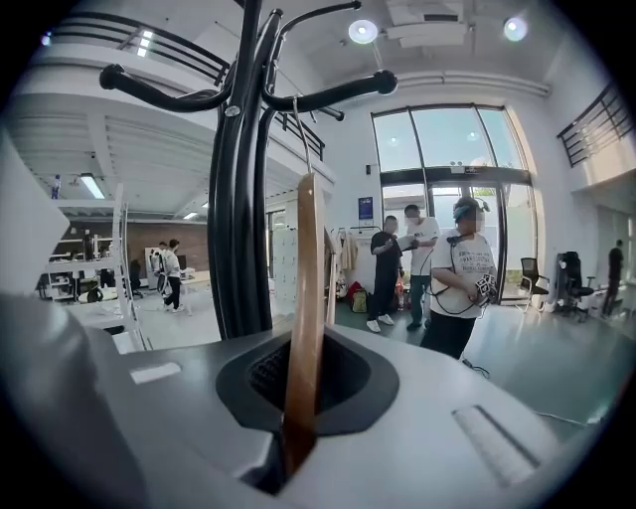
(1) Point [203, 336] or point [368, 219], which one's closer?
Solution: Point [203, 336].
(2) between point [185, 308] and point [238, 220] which is further from camera
Solution: Point [185, 308].
(3) So how far away from us is point [200, 128] in this picture? Don't use digits.
Solution: Ninety-six centimetres.
(4) Is point [441, 167] further back in the scene than point [379, 130]? Write 1 for yes and 0 for no.
Solution: 0
(5) Please give distance of point [200, 128] from point [368, 219]. Don't use digits.
Solution: Two hundred ninety centimetres.
